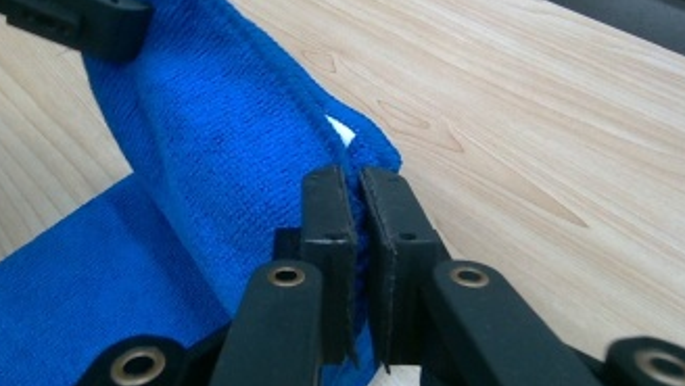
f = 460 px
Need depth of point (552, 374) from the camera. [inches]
Roughly 2.0 in.
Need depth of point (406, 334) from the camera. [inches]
Roughly 3.0 in.
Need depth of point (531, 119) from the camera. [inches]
Roughly 11.1 in.
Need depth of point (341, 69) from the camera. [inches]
Roughly 11.8 in.
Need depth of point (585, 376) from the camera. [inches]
Roughly 2.0 in.
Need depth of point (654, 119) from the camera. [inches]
Roughly 11.3 in.
